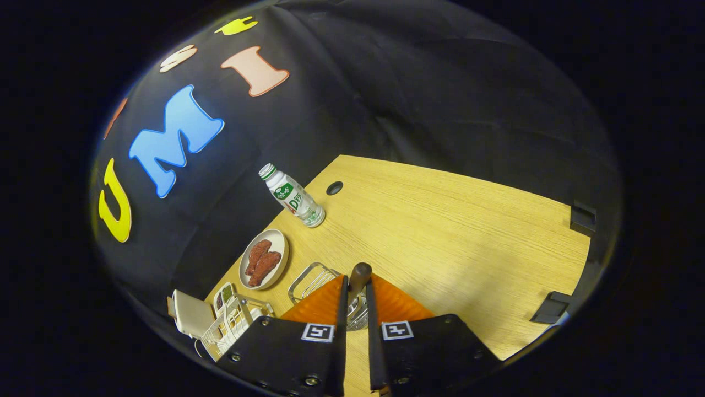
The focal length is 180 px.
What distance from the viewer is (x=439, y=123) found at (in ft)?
1.537

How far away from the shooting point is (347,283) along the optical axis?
124 millimetres

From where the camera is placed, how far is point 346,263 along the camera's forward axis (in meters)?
0.305

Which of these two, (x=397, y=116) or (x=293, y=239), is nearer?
(x=293, y=239)

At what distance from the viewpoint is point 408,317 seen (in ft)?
0.254

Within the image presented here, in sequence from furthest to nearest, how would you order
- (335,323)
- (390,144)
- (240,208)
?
(390,144) → (240,208) → (335,323)

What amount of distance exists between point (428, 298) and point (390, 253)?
0.339ft

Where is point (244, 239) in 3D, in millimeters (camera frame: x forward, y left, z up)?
(521, 392, -131)

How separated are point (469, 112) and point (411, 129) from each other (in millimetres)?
233

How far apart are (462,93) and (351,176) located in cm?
41.7

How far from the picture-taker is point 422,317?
0.249 ft

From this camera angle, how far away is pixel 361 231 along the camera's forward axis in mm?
338

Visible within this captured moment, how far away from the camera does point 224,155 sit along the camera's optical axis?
16.22 inches

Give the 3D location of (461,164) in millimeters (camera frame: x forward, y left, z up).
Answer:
(525, -345, 161)

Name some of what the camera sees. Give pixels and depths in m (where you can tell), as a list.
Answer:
- spoon [359, 275]: 0.112 m
- wire basket [312, 280]
- white dish rack [228, 325]
- bottle [292, 195]: 0.359 m
- oval plate [278, 248]: 0.424 m
- wooden table [451, 220]: 0.254 m

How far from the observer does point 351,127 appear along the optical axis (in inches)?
25.29

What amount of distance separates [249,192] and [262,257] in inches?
9.46

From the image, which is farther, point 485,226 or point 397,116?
point 397,116
